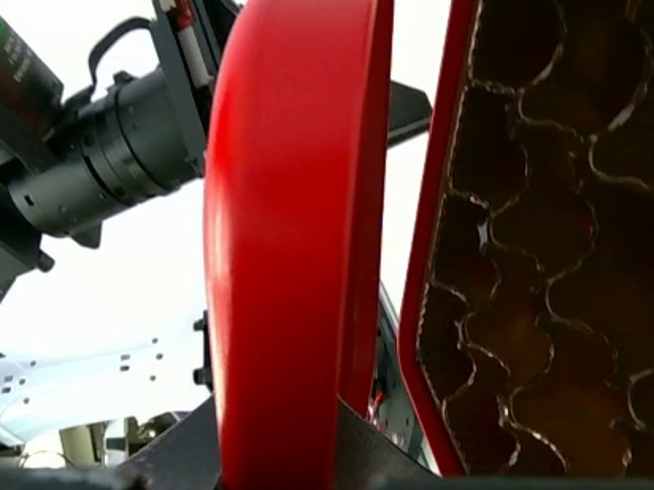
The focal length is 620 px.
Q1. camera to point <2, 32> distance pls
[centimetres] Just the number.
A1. 26.6

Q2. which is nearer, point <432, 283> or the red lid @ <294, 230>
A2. red lid @ <294, 230>

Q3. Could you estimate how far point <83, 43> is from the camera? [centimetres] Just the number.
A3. 66.3

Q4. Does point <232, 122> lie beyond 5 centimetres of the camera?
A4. yes

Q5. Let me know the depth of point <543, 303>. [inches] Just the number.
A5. 7.9

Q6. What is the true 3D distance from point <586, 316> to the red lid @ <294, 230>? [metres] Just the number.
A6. 0.144

